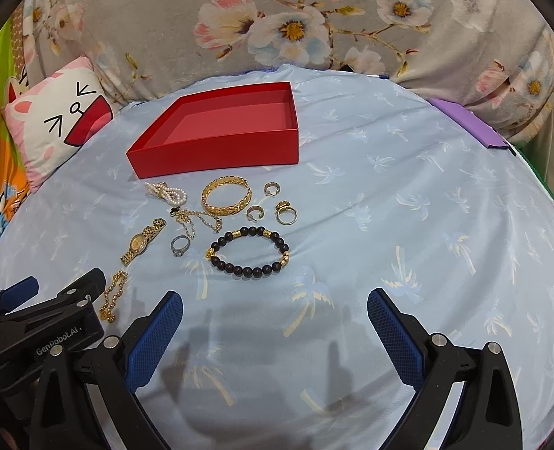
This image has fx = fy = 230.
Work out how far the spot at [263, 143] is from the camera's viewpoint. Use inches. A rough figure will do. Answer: Approximately 10 in.
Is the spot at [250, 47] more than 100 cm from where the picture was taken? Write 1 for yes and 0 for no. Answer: 0
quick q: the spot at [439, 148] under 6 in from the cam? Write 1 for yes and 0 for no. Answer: 0
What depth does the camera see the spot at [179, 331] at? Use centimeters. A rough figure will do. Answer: Approximately 16 cm.
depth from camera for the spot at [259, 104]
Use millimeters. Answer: Approximately 438 mm.
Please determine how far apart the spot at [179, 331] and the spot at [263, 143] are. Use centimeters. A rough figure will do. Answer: Approximately 22 cm.
